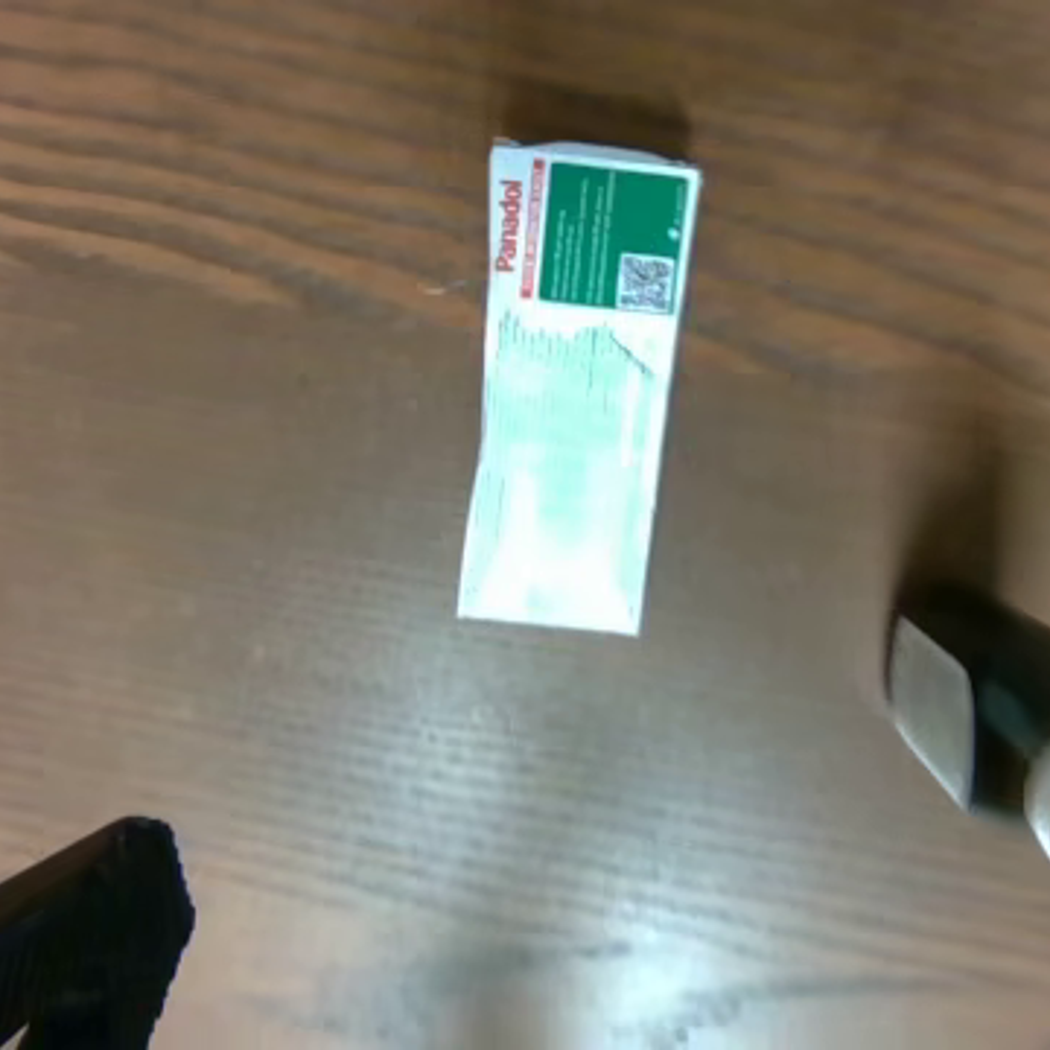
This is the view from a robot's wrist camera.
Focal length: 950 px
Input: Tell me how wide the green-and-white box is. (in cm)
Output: roughly 4.5 cm
